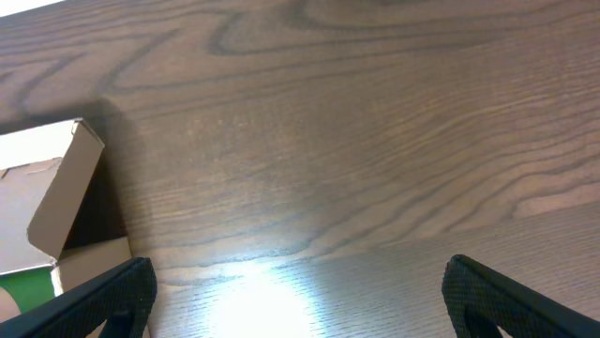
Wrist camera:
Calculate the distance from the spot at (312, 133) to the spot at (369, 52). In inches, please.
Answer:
The straight-line distance between the spot at (312, 133) and the spot at (369, 52) is 4.3 inches.
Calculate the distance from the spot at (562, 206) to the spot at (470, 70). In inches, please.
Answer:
The straight-line distance between the spot at (562, 206) and the spot at (470, 70) is 6.9 inches.
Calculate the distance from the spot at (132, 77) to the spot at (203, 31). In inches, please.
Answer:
The straight-line distance between the spot at (132, 77) and the spot at (203, 31) is 3.8 inches.
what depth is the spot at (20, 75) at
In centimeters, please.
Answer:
From the viewpoint of this photo, the spot at (20, 75) is 35.0 centimeters away.
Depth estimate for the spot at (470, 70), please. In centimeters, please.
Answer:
From the lens, the spot at (470, 70) is about 32.5 centimeters away.
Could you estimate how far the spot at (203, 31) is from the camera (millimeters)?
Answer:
The distance from the camera to the spot at (203, 31) is 339 millimeters.
